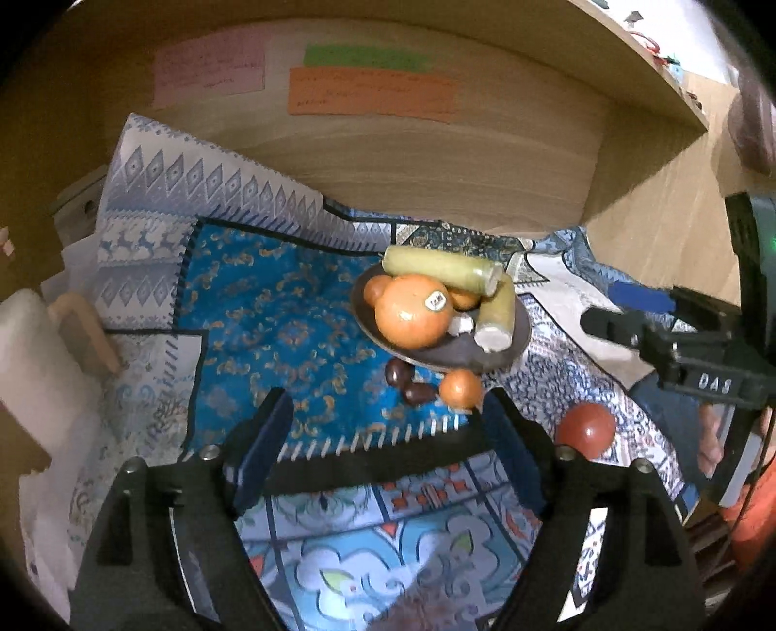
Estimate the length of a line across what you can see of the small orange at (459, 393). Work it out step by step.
True size ≈ 3.2 cm
Edge pixels: (453, 409), (470, 371)
Apparent size = √((470 − 453)² + (409 − 371)²) = 42 px
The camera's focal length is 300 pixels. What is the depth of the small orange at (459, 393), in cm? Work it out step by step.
Distance from the camera = focal length × true size / apparent size = 300 × 3.2 / 42 = 22.9 cm
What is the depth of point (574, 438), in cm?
17.0
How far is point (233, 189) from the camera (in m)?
0.199
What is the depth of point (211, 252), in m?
0.222
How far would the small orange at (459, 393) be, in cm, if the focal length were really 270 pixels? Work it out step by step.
Distance from the camera = focal length × true size / apparent size = 270 × 3.2 / 42 = 20.6 cm
